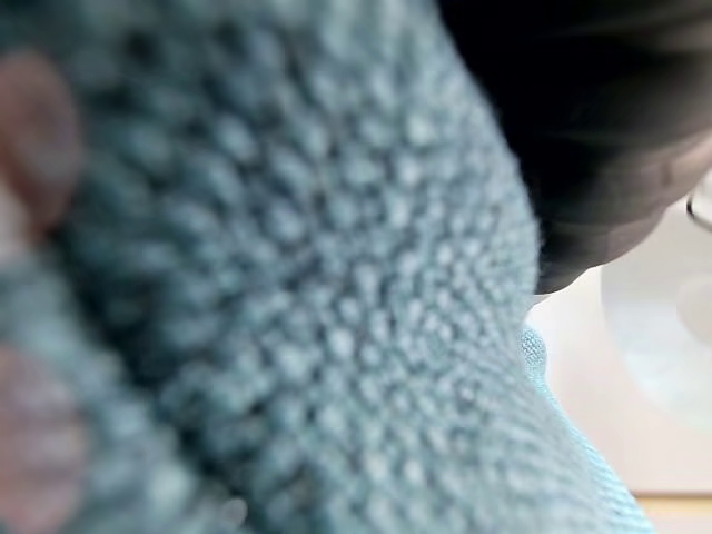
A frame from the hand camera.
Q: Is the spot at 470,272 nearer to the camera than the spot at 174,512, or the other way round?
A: spot at 174,512
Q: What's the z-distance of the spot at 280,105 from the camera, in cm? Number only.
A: 4.7
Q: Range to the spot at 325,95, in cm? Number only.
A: 4.8
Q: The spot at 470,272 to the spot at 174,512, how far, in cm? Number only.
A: 5.5
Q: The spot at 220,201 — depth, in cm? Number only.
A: 4.7
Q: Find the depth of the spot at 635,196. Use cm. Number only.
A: 6.4
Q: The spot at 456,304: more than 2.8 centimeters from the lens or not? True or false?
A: True
